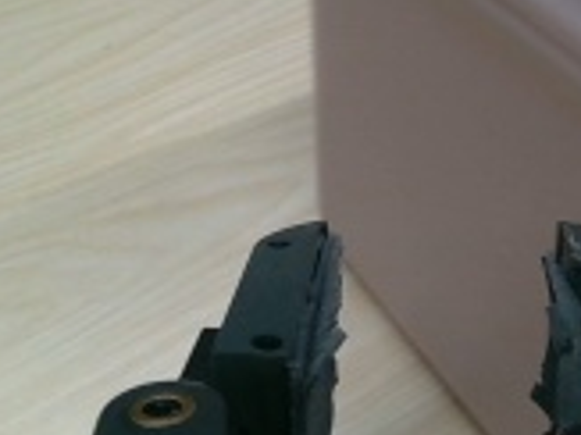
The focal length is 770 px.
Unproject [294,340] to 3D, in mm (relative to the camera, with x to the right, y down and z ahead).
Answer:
(1, 12, 78)

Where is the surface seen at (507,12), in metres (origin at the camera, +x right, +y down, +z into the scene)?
(0.039, -0.037, 0.136)

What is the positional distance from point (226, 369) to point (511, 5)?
9.0 centimetres

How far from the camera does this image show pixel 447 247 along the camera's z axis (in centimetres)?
19.3

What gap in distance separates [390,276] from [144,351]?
7.8 cm

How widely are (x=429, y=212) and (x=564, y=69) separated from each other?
0.070 meters

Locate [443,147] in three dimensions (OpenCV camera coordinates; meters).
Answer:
(0.036, -0.016, 0.176)

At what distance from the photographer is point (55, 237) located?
271 mm

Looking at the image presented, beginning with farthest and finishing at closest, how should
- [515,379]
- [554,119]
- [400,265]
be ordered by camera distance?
[400,265] → [515,379] → [554,119]

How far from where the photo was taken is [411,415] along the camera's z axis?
0.714 feet

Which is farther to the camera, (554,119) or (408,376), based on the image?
(408,376)

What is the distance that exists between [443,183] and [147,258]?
0.389 ft

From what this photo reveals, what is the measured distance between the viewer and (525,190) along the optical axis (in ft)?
0.512

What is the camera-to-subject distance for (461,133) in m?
0.167

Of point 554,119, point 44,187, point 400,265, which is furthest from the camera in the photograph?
point 44,187

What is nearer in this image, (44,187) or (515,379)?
(515,379)

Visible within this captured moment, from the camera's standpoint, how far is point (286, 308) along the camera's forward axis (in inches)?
3.27

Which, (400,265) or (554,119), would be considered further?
(400,265)

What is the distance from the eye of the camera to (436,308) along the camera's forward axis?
0.212 metres

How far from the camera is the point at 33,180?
29.1 centimetres

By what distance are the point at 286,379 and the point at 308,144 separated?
0.232m

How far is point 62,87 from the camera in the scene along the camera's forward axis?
33.0 centimetres

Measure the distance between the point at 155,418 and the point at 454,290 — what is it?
0.452 feet
